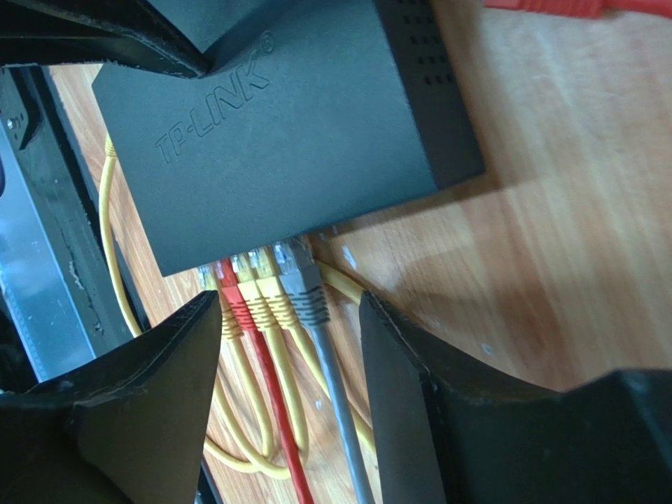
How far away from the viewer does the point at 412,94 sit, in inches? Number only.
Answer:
4.1
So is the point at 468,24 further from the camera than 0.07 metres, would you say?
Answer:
yes
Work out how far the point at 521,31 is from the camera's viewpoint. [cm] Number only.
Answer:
10.7
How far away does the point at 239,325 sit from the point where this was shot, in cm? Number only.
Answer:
20.2
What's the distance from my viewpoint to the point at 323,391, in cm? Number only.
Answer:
19.9
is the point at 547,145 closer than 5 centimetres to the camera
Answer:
no
